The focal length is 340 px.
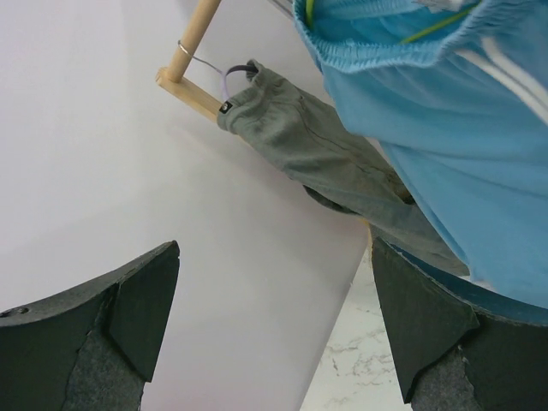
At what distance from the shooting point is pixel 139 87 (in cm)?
66.4

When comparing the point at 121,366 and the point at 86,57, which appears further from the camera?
the point at 86,57

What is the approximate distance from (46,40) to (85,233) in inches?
14.19

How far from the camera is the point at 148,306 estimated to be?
0.369 feet

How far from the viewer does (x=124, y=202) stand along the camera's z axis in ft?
2.069

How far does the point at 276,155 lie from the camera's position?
0.446 meters

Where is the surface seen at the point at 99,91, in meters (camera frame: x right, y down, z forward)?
(-0.342, -0.221, 0.634)

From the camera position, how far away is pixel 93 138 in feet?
2.038

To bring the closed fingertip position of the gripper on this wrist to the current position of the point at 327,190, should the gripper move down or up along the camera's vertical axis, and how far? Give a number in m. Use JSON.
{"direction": "up", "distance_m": 0.041}

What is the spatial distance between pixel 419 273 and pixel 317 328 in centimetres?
71.0

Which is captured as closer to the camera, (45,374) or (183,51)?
(45,374)

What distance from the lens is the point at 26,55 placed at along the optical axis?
59.2cm

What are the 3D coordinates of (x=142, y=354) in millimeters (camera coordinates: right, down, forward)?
(-44, 48, 108)

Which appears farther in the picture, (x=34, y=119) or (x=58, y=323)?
(x=34, y=119)

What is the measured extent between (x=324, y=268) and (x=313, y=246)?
0.058 meters

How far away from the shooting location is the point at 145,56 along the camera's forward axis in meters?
0.675

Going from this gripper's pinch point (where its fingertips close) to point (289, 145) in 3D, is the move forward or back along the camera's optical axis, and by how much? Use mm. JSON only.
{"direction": "forward", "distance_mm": 337}

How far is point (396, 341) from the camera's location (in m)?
0.119

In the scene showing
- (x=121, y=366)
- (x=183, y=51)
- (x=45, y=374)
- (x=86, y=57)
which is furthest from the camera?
(x=86, y=57)

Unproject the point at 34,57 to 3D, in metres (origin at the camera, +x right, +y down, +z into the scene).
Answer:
(-0.440, -0.268, 0.597)

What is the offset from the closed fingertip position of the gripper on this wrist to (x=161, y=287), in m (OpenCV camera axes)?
(-0.042, 0.011, -0.025)

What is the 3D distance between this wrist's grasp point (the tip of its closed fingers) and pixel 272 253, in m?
0.596

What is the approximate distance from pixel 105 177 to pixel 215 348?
0.392 metres

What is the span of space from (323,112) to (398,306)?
0.661 m

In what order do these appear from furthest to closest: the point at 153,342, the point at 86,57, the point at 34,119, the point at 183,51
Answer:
the point at 86,57
the point at 34,119
the point at 183,51
the point at 153,342

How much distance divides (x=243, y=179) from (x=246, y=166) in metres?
0.030

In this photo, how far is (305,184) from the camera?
44.9 cm
